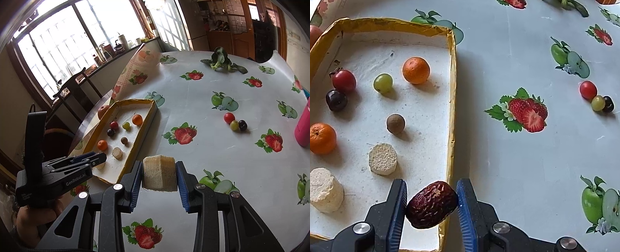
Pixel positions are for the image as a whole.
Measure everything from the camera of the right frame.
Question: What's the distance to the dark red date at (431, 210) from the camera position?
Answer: about 0.11 m

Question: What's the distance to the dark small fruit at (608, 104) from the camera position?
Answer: about 0.32 m

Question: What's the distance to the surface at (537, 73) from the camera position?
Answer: about 0.35 m

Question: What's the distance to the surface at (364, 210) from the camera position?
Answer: about 0.20 m

